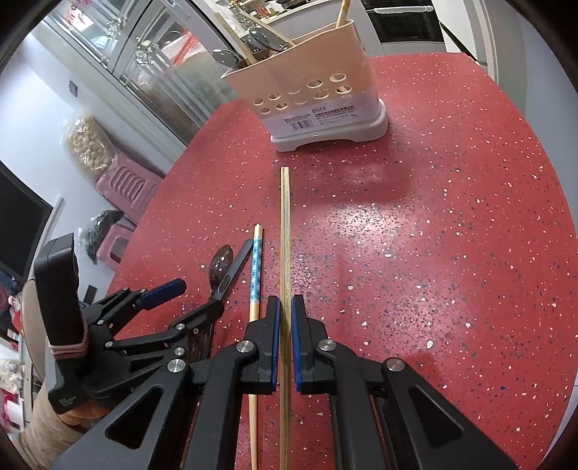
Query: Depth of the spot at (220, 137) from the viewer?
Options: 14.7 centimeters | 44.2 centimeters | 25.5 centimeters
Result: 44.2 centimeters
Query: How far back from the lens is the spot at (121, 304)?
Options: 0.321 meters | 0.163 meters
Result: 0.163 meters
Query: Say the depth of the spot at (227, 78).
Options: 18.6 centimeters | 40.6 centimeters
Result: 18.6 centimeters
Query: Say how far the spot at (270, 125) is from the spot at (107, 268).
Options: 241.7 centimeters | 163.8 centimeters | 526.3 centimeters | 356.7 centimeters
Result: 163.8 centimeters
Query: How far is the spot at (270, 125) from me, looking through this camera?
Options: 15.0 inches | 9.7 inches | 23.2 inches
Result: 9.7 inches
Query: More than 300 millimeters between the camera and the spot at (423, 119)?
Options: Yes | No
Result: No
